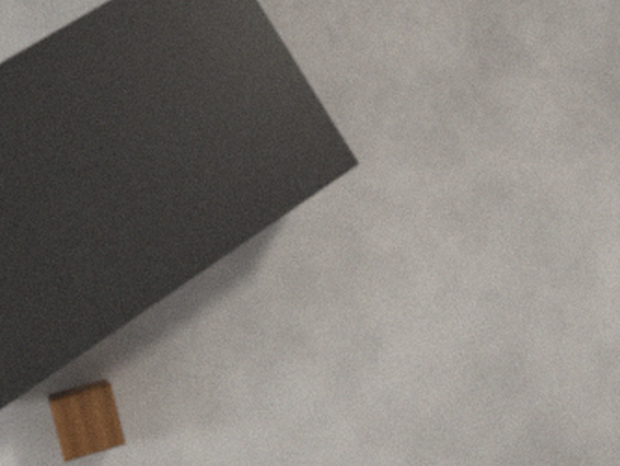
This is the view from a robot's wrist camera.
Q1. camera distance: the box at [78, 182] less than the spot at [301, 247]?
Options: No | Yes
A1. Yes

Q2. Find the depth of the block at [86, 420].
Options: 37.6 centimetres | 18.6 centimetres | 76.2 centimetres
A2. 37.6 centimetres

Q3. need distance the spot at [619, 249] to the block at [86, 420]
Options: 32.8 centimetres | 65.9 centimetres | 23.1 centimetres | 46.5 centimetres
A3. 32.8 centimetres

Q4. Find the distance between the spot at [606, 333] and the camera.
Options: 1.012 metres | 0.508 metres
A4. 0.508 metres

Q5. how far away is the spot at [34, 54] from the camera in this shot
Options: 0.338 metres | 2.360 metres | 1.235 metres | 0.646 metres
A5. 0.338 metres

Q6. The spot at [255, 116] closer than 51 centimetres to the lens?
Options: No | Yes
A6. Yes

